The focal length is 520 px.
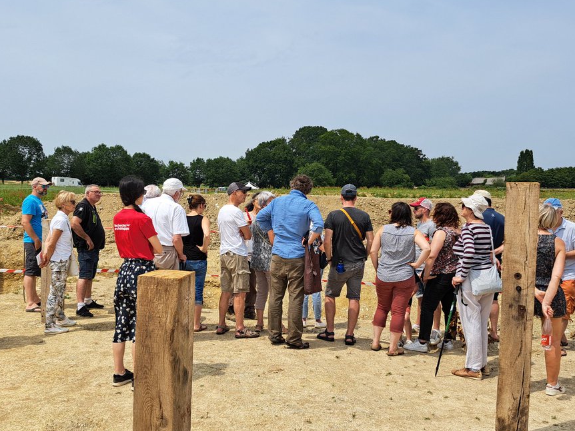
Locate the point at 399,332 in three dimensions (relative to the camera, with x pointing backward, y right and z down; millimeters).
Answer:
(-6371, 1371, 1443)

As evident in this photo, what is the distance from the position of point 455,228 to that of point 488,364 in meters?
1.70

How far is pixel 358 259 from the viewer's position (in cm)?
656

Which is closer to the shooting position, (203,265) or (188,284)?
(188,284)

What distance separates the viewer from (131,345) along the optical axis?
19.4 feet

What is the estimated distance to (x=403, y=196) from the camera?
33.7 metres

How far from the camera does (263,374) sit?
5506 millimetres

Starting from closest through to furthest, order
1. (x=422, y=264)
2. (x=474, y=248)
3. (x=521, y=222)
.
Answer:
(x=521, y=222)
(x=474, y=248)
(x=422, y=264)

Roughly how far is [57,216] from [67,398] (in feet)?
9.05

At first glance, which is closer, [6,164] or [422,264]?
[422,264]

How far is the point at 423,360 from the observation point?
6359 millimetres

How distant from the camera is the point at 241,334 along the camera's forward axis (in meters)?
6.87

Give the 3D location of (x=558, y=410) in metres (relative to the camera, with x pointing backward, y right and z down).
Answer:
(-4.85, 2.54, 1.83)

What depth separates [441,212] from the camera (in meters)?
6.29

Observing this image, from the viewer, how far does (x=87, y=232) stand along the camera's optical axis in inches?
292

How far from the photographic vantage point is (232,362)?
19.2ft

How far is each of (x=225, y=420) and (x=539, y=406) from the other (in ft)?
9.81

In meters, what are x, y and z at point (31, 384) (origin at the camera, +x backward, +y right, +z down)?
(-5.05, -2.49, 1.65)

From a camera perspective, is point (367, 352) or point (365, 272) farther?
point (365, 272)

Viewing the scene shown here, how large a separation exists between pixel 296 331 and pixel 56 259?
3.22 meters

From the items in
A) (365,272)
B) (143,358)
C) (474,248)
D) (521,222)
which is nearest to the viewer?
(143,358)

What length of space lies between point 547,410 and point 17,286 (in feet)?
34.8

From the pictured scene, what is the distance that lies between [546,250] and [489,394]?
1555 mm
